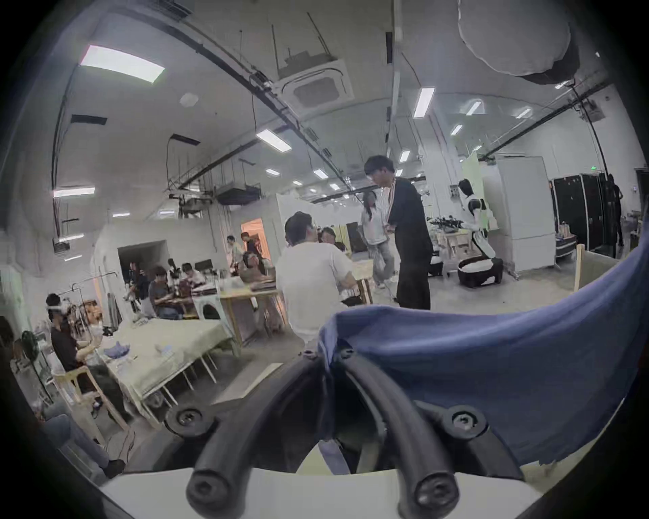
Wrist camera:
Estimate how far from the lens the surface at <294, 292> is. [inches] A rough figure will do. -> About 47 in from the camera.
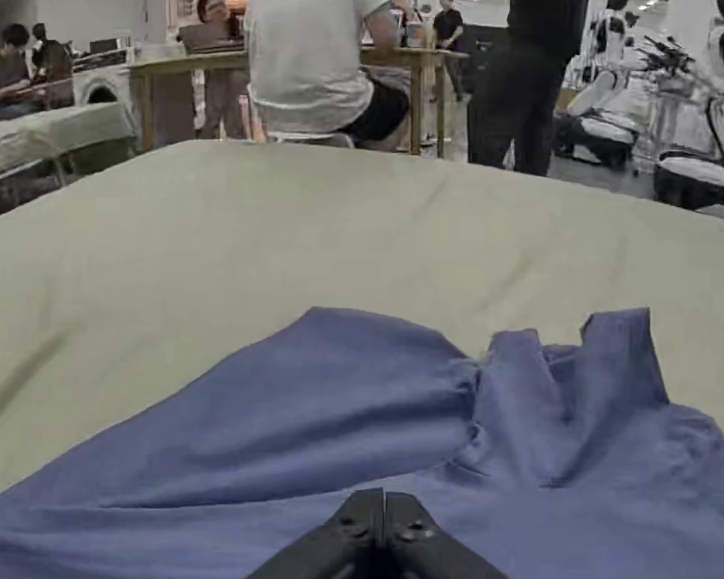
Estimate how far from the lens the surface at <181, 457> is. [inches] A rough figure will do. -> About 11 in from the camera.
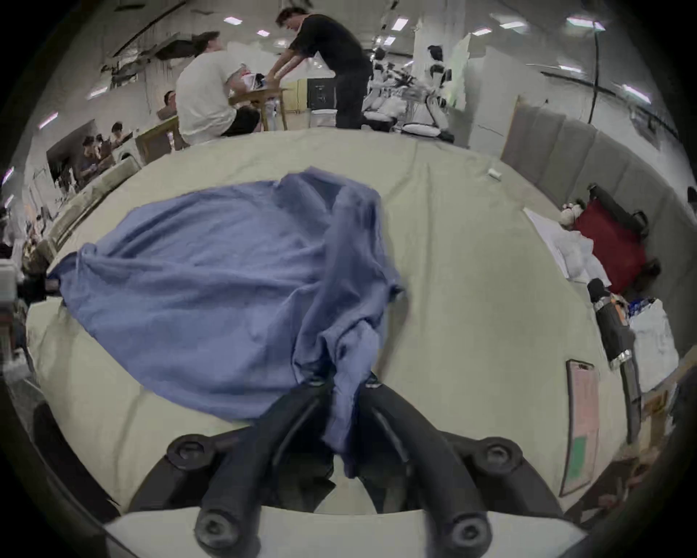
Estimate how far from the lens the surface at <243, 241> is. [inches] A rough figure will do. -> About 8 in from the camera.
